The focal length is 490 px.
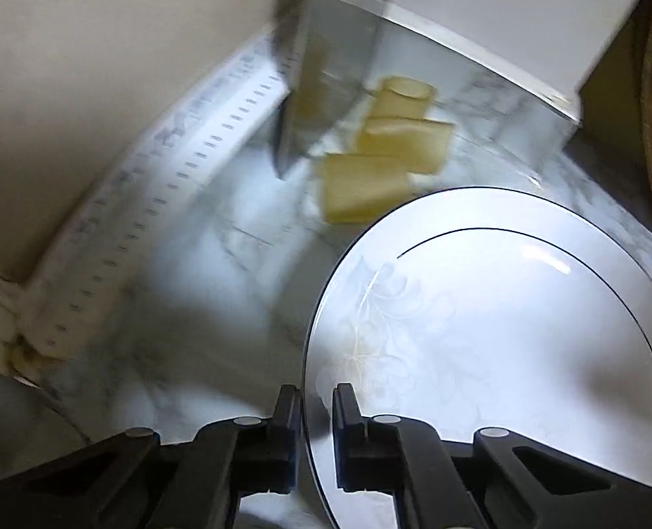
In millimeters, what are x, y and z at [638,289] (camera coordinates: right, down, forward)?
(155, 12, 210)

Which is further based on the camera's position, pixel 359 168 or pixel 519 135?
pixel 519 135

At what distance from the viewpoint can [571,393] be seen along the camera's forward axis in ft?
0.678

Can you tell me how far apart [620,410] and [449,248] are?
116 mm

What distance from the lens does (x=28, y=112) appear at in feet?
0.301

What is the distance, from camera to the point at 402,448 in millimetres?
92

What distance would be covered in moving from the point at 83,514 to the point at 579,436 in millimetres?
211

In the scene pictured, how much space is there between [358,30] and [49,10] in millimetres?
177

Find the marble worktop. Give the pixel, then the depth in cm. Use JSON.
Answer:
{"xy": [216, 267], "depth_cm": 21.5}

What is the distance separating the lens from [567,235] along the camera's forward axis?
8.67 inches

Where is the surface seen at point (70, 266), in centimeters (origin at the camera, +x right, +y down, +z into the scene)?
(-7.6, 0.0, 13.4)

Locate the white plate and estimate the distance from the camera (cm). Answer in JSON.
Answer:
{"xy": [507, 353], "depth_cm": 21.1}

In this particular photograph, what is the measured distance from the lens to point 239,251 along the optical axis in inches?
8.74

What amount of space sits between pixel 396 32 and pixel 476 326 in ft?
0.555

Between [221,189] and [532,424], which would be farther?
[221,189]

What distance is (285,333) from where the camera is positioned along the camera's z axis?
207mm

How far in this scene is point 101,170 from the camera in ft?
0.442

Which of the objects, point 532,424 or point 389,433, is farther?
point 532,424

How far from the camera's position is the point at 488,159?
0.292 meters
